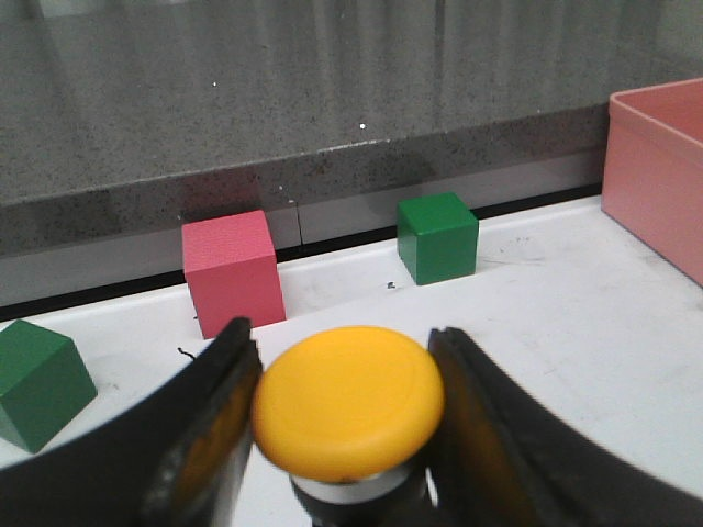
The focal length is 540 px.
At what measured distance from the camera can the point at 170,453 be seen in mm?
69

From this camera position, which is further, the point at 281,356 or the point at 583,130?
the point at 583,130

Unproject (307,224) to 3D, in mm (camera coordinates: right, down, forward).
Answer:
(-37, -12, 439)

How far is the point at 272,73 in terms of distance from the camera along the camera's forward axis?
1.848 ft

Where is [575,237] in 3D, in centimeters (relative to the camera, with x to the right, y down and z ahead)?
(18.5, -0.1, 45.1)

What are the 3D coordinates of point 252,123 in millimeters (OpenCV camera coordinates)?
(-84, -97, 453)

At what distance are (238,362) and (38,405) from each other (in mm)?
266

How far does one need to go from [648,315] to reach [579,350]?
0.208 ft

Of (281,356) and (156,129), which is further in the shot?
(156,129)

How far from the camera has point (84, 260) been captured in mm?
403

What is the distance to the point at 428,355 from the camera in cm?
10.8

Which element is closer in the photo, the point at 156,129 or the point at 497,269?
the point at 497,269

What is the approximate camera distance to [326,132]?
1.409ft

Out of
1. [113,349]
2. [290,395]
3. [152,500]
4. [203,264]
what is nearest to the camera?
[152,500]

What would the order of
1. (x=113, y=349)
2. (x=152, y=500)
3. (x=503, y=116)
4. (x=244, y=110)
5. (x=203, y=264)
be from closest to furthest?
(x=152, y=500) < (x=203, y=264) < (x=113, y=349) < (x=503, y=116) < (x=244, y=110)

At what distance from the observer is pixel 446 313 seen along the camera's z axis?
385 mm

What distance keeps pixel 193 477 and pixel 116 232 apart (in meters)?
0.36

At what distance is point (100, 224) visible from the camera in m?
0.39

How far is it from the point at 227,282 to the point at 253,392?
0.26 meters

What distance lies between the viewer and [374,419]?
9.1 centimetres

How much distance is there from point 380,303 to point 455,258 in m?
0.07

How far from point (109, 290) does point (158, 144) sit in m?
0.12

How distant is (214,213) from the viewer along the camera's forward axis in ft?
1.33
